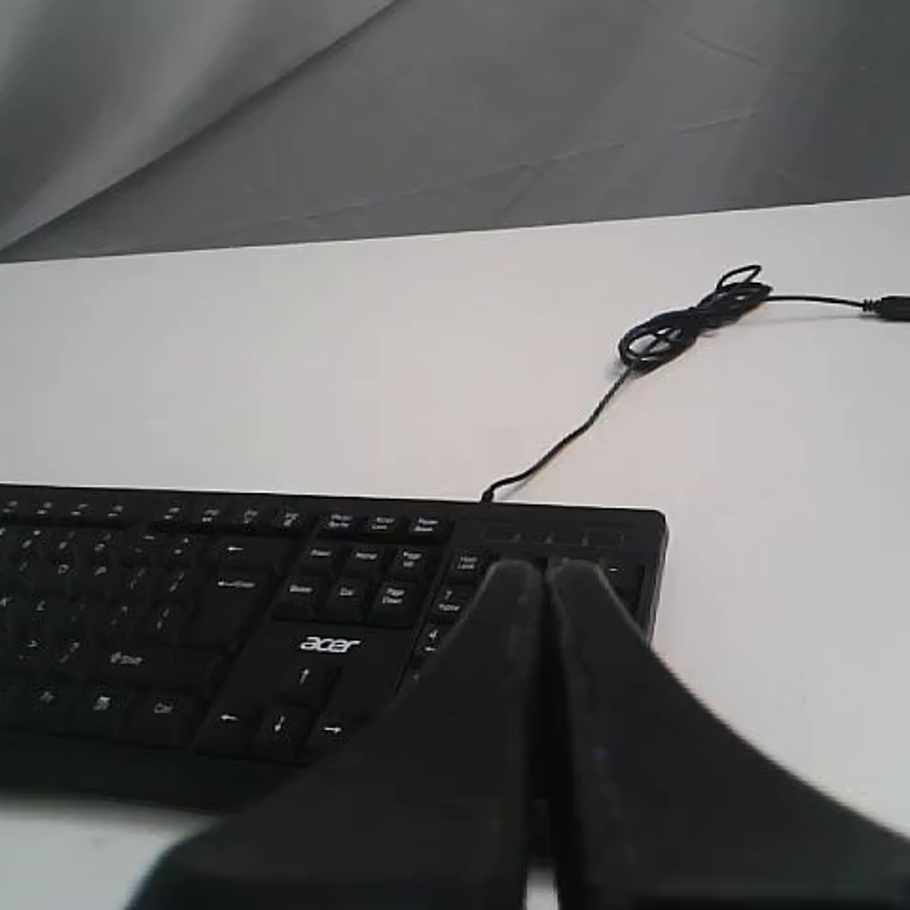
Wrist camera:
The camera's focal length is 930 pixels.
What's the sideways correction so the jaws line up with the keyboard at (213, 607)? 0.124 m to the left.
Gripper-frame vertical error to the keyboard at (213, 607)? 0.126 m down.
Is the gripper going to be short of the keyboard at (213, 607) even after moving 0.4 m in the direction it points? Nope.
